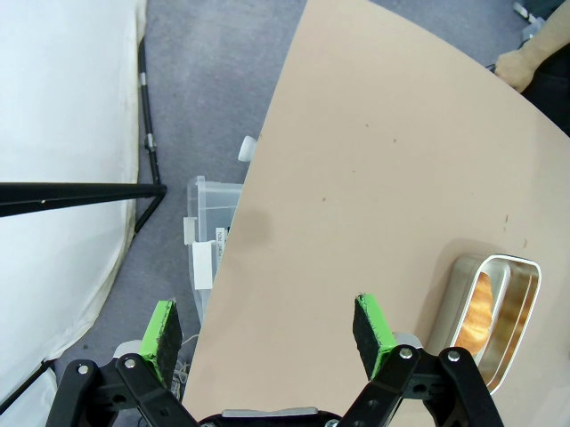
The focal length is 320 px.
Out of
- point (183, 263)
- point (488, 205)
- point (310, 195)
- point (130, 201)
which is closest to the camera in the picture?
point (310, 195)

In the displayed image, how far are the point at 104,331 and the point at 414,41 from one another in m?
1.402

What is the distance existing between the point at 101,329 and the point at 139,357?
133.9cm

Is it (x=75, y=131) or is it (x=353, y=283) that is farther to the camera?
(x=75, y=131)

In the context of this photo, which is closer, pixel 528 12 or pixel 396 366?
pixel 396 366

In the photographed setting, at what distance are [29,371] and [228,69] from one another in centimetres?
144.5

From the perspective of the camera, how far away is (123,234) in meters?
1.095

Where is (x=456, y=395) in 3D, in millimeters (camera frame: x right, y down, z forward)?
(55, 57, 83)

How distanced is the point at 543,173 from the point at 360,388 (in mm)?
379

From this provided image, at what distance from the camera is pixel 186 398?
0.307 metres

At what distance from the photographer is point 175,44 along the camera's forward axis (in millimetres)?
1054

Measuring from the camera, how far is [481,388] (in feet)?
0.264

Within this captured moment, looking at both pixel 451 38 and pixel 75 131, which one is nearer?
pixel 75 131

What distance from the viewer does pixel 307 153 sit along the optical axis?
296 millimetres

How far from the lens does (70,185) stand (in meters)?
0.430

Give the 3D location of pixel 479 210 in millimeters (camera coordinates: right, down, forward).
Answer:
(228, -9, 332)

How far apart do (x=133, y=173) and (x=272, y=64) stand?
648 millimetres

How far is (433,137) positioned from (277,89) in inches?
6.72

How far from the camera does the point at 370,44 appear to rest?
292 millimetres

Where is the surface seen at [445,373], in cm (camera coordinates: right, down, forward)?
(5.5, 5.3, 9.2)

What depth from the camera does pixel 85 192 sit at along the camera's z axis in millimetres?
478

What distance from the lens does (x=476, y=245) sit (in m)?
0.337

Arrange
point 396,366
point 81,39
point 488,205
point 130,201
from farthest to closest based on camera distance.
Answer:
point 130,201 → point 81,39 → point 488,205 → point 396,366
